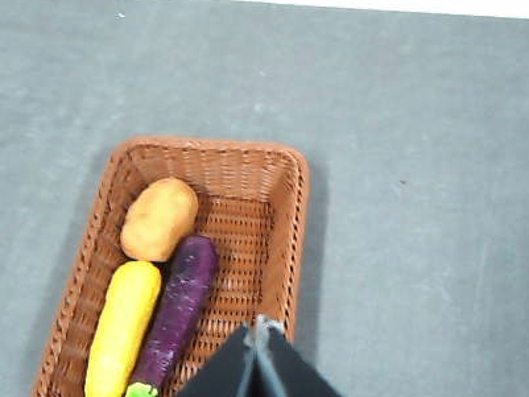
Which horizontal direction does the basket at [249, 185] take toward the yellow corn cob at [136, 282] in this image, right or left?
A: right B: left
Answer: B
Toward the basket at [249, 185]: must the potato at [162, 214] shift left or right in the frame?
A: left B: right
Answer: B
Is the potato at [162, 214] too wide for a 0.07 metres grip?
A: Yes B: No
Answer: B
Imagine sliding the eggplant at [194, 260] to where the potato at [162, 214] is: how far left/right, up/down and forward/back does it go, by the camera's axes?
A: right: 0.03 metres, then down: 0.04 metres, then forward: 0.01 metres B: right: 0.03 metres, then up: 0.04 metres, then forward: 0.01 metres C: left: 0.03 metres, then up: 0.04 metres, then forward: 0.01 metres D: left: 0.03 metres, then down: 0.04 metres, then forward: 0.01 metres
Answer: C
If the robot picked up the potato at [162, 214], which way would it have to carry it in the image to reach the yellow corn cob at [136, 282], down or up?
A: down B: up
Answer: A
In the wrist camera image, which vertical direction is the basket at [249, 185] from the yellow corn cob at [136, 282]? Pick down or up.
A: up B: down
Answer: A
